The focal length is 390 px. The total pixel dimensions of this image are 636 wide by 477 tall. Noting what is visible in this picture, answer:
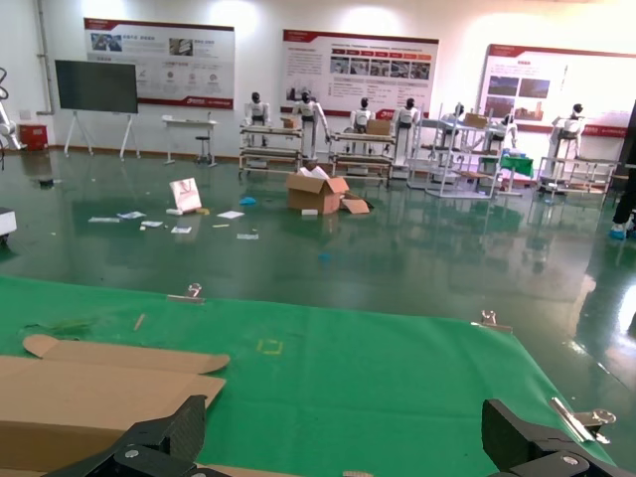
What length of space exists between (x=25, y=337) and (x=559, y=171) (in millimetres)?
7225

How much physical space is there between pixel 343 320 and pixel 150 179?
5668mm

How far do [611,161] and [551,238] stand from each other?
272.6 centimetres

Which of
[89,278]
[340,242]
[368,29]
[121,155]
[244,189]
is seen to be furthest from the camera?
[121,155]

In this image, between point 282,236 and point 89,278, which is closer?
point 89,278

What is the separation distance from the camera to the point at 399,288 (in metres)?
3.001

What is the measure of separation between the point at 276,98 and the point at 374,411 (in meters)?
7.171

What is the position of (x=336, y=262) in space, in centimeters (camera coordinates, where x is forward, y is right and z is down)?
(340.2, 14.1, 18.9)

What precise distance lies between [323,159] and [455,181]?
2.380m

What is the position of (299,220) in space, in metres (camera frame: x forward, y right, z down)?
(4.540, -0.238, -0.244)

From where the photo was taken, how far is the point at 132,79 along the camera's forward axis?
6846 mm

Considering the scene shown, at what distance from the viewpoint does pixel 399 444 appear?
1.497 ft

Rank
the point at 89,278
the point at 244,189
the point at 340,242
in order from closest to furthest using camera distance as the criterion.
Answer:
the point at 89,278, the point at 340,242, the point at 244,189

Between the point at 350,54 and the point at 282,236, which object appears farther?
the point at 350,54

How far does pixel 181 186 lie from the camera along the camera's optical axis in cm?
401.7

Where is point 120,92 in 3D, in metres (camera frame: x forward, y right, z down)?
(6.903, -3.566, -2.652)

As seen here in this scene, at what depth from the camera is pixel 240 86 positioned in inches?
274.61

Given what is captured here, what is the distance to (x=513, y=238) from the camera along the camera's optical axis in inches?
175.69

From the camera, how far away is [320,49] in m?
6.748

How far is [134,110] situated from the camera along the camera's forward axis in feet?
23.000

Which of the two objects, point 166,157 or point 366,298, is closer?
point 366,298

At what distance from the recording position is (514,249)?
160.61 inches

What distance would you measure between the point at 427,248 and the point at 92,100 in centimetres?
652.3
